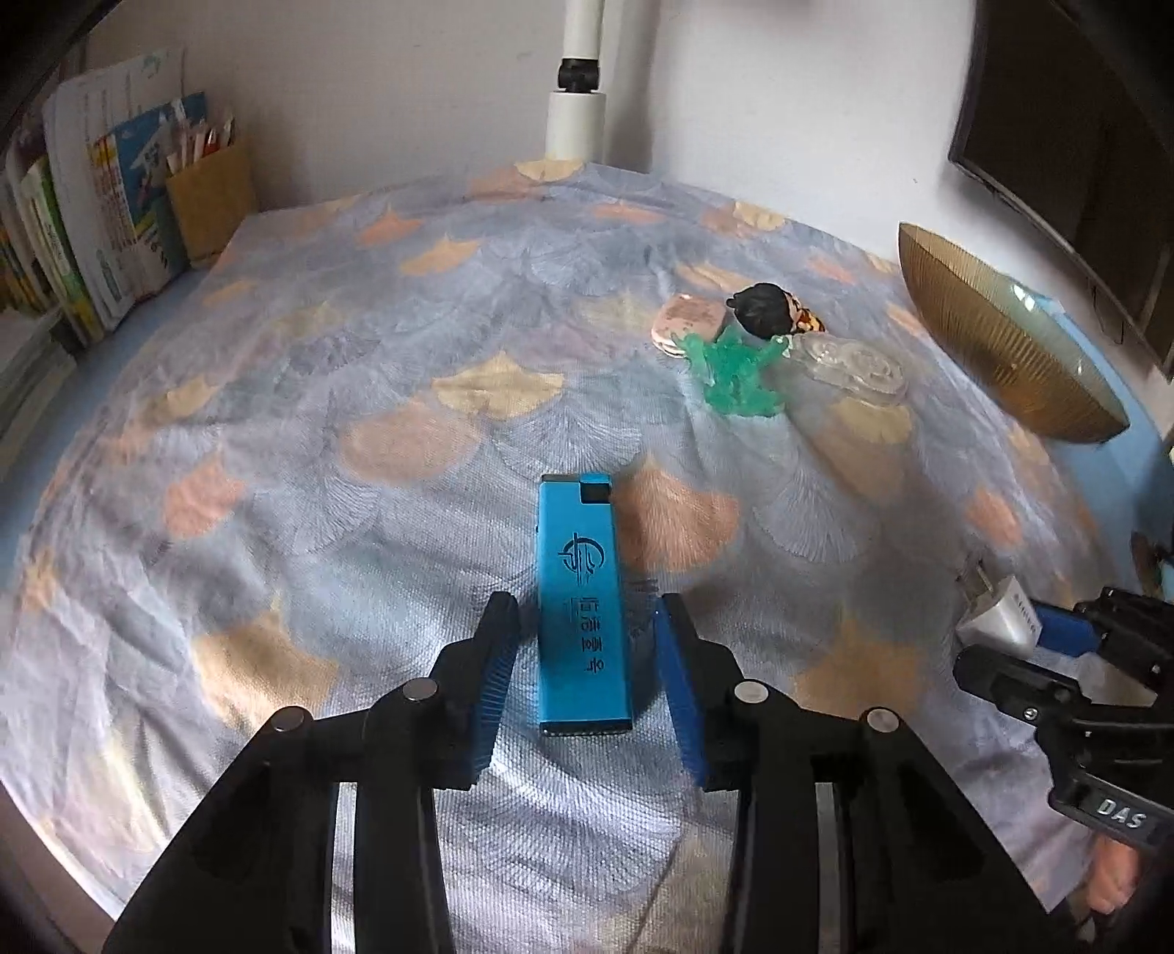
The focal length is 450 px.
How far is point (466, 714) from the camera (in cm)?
7.3
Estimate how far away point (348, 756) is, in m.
0.06
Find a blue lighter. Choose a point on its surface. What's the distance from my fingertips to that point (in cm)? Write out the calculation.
Where the fingertips would meet: pixel (580, 606), depth ≈ 13.1 cm
Blue lighter: pixel (585, 697), depth ≈ 10.4 cm
Ahead = object depth - fingertip depth = 10.4 - 13.1 = -2.7 cm
Right of the fingertips ≈ 0.1 cm
Down from the fingertips ≈ 1.7 cm
Total distance = √(ahead² + right² + down²) = √((-2.7)² + 0.1² + 1.7²) = 3.2 cm
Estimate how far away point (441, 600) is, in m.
0.12
